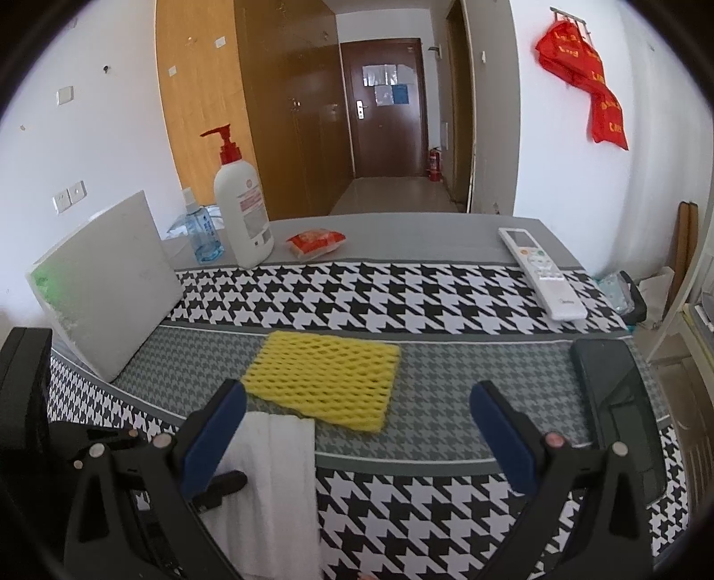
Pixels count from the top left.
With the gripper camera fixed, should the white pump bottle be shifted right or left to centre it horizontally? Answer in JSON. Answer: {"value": "right"}
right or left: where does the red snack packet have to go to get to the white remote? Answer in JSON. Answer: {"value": "right"}
